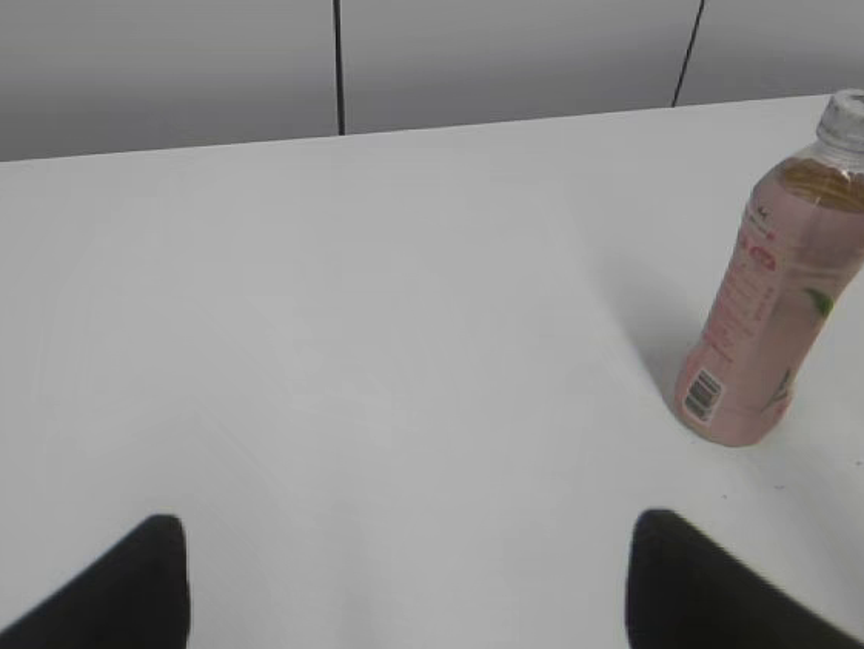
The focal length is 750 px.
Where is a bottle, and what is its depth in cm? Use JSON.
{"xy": [813, 215], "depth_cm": 32.2}
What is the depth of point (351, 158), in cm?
63.4
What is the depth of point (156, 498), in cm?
38.5
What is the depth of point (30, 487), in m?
0.388
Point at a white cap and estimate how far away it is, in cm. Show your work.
Position in the image: (850, 124)
Endpoints: (850, 90), (850, 150)
Size in the image = 150 - 90 = 60 px
True size: about 2.6 cm
Distance = focal length * true size / size in the image = 750 * 2.6 / 60 = 32.5 cm
